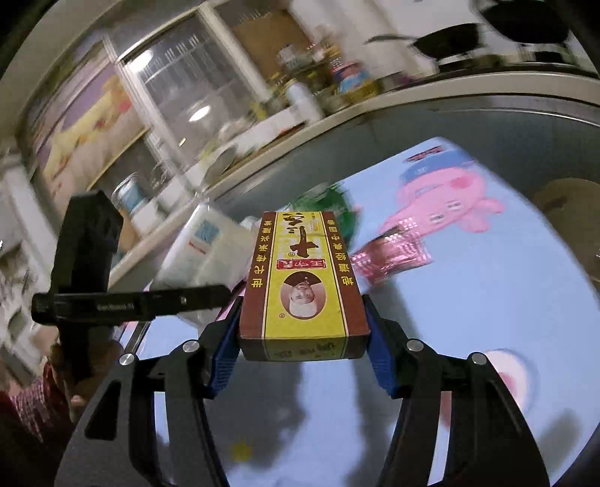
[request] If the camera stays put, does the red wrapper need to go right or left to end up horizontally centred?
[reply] left
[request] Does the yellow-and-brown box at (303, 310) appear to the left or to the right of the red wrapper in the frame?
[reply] left
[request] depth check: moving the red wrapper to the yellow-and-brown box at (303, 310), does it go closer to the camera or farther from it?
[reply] closer
